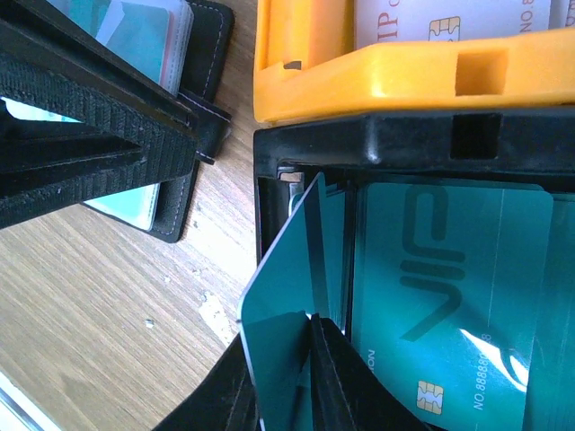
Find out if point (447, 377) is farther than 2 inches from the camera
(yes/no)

yes

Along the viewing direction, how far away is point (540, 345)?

4.3 inches

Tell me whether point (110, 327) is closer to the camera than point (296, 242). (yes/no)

no

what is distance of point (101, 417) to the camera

7.9 inches

